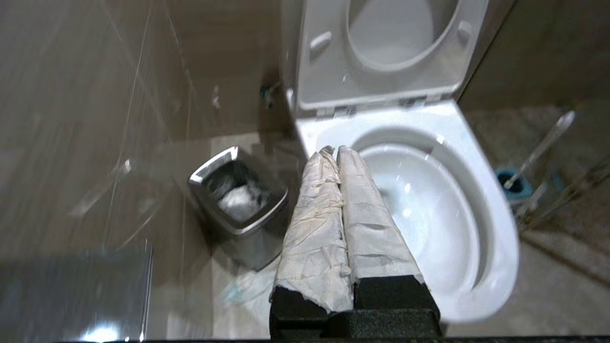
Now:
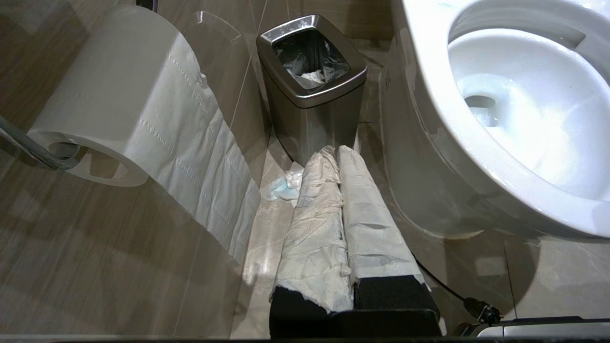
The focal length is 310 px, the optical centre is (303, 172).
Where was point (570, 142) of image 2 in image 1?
[443, 224]
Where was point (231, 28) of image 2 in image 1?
[167, 192]
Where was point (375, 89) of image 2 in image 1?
[296, 177]
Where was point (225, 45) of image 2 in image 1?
[166, 210]
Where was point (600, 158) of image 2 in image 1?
[462, 238]
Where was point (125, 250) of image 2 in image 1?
out of view
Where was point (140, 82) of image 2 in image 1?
out of view
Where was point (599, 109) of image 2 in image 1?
[454, 198]
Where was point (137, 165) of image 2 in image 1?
out of view
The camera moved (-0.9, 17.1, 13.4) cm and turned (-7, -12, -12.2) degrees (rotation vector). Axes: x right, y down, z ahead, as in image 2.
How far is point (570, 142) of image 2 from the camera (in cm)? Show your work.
In image 1: (443, 224)
Lens distortion: too large to triangulate
Depth ≈ 51.9 cm
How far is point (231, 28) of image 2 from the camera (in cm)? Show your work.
In image 1: (167, 192)
Lens distortion: small
Without the rotation = (167, 192) rotated by (7, 12, 12.2) degrees = (241, 133)
Shift in y = 133 - 28 = 105 px
Pixels from centre = 133 - 172 = -39 px
Depth = (focal length * move down - pixels from centre * move ahead) / shift = (310 * 17.1 - (-39) * 13.4) / 105 = (5301 - (-522.6)) / 105 = 5823.6 / 105 = 55.5 cm
